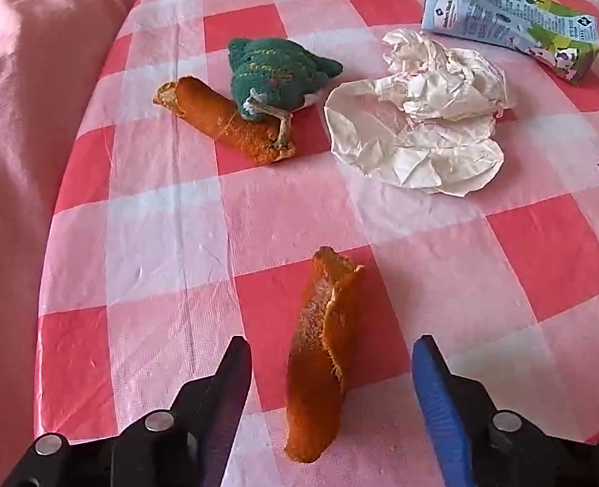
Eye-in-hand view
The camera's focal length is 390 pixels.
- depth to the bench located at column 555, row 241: 0.156m.
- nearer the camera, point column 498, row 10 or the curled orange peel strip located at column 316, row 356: The curled orange peel strip located at column 316, row 356.
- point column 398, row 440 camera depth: 0.122m.
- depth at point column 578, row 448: 0.061m.
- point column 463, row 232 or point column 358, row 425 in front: Point column 358, row 425.
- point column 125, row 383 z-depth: 0.136m.
